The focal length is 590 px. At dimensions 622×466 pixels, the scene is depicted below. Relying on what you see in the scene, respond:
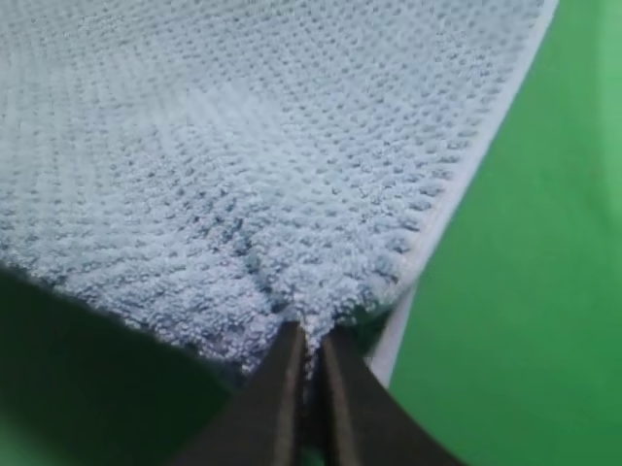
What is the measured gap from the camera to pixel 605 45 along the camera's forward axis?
317 mm

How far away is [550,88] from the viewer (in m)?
0.311

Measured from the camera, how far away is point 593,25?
1.046ft

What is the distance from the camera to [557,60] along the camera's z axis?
1.033 ft

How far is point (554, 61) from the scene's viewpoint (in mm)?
315

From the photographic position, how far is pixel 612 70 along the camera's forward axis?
312 mm

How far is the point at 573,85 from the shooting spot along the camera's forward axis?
310 mm

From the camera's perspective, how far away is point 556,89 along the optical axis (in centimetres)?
31.1

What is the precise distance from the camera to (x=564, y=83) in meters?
0.311
